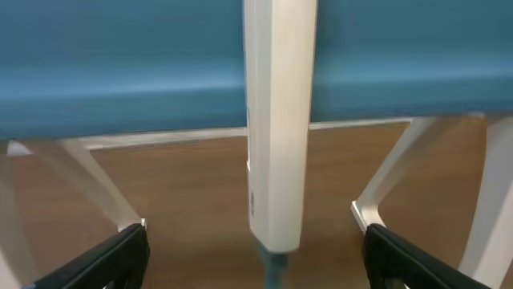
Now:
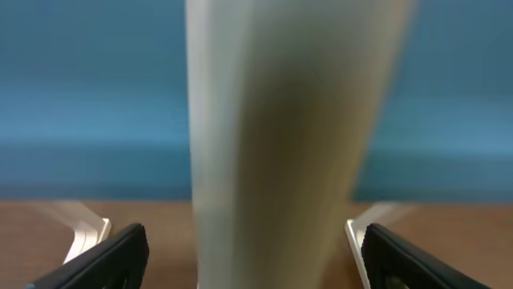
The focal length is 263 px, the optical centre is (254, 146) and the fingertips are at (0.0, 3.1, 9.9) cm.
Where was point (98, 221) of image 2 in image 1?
[137, 220]
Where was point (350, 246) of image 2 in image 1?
[358, 223]
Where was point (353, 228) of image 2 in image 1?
[358, 206]
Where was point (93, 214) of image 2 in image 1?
[134, 214]
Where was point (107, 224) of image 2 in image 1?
[144, 223]
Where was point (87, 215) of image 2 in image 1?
[130, 214]
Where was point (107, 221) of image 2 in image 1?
[143, 220]
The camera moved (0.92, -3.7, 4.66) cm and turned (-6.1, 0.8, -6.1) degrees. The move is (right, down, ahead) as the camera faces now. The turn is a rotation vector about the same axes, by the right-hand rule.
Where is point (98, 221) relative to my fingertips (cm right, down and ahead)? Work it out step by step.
Same point in image 1: (137, 220)
Lens distortion: small
Without the rotation = (137, 220) rotated by (6.1, -0.8, 6.1) degrees = (129, 178)
Parallax in y = 178 - 221 = -43 px
Pixels from centre = 178 - 146 = 32 px
Depth = (focal length · move down - pixels from centre · move ahead) / parallax = (263 · (-3.7) - 32 · 4.66) / (-43) = (-973.1 - 149.12) / (-43) = -1122.22 / (-43) = 26.1 cm
Right of the camera ≈ -15.7 cm
Down from the camera ≈ 7.5 cm
Offset = (right, down, depth) - fingertips = (-15.7, 7.5, 26.1) - (0.0, 3.1, 9.9) = (-15.7, 4.4, 16.2) cm
Is that point where the fingertips would close? no
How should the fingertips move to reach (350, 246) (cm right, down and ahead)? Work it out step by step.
Same point in image 1: (358, 223)
Lens distortion: small
Without the rotation = (358, 223) rotated by (6.1, -0.8, 6.1) degrees = (344, 203)
Parallax in y = 203 - 246 = -43 px
Pixels from centre = 203 - 146 = 57 px
Depth = (focal length · move down - pixels from centre · move ahead) / parallax = (263 · (-3.7) - 57 · 4.66) / (-43) = (-973.1 - 265.62) / (-43) = -1238.72 / (-43) = 28.8 cm
Right of the camera = (x - centre x) · depth / focal length = (350 - 254) · 28.8 / 263 = 10.5 cm
Down from the camera = (y - centre y) · depth / focal length = (246 - 146) · 28.8 / 263 = 11.0 cm
Offset = (right, down, depth) - fingertips = (10.5, 11.0, 28.8) - (0.0, 3.1, 9.9) = (10.5, 7.9, 18.9) cm
Is that point where the fingertips would close? no
